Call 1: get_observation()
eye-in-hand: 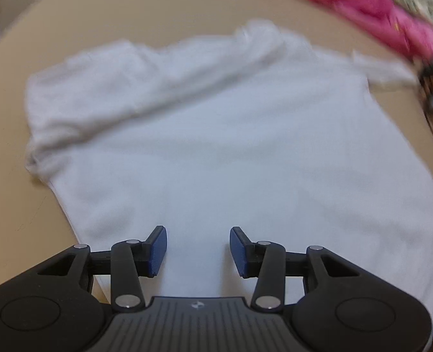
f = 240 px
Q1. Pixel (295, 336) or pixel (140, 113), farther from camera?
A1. pixel (140, 113)

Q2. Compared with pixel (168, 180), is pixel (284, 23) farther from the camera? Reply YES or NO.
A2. YES

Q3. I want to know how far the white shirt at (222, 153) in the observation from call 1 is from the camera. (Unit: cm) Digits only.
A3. 22.2

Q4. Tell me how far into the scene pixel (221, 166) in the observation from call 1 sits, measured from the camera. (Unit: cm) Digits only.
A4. 21.4

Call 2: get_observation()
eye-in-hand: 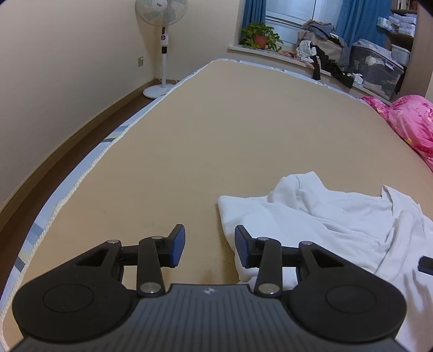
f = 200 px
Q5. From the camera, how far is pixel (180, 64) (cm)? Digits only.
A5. 173.3

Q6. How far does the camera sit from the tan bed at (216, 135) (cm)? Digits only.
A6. 44.5

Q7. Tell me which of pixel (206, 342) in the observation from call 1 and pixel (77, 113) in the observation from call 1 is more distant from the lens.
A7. pixel (77, 113) in the observation from call 1

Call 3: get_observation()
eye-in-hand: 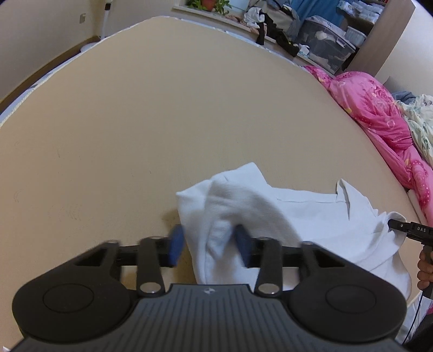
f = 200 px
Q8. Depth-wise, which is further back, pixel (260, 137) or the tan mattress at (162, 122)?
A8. pixel (260, 137)

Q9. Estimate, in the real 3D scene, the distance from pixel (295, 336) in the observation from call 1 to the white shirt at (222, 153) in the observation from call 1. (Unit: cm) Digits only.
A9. 18.6

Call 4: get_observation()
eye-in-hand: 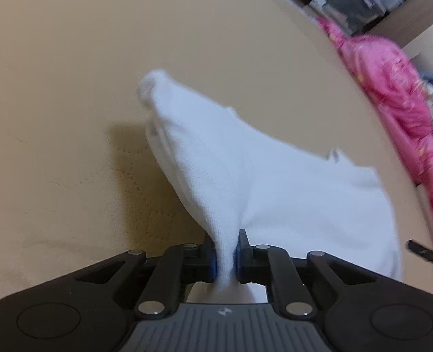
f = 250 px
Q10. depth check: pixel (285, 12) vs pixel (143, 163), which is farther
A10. pixel (285, 12)

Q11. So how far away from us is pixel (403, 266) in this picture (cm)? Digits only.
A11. 43.9

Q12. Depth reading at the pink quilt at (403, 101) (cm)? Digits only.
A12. 94.7

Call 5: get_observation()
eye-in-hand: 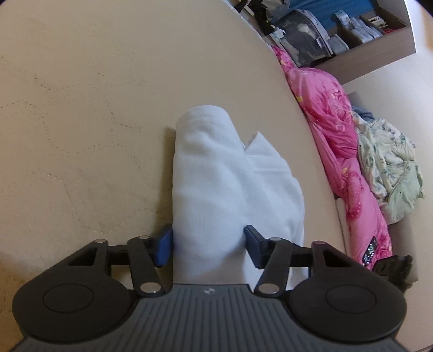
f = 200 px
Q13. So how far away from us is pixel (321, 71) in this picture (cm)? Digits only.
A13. 122.2

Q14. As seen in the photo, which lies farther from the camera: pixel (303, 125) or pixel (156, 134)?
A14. pixel (303, 125)

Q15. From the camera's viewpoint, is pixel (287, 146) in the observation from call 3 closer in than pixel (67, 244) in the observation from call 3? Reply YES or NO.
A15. NO

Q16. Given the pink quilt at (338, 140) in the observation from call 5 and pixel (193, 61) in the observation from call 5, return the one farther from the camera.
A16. pink quilt at (338, 140) in the observation from call 5

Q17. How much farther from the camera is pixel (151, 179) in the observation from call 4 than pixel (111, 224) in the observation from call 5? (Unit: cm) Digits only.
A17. 7.4

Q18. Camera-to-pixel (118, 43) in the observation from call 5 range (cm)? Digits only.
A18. 17.7

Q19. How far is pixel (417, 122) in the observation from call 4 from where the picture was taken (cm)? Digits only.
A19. 94.8

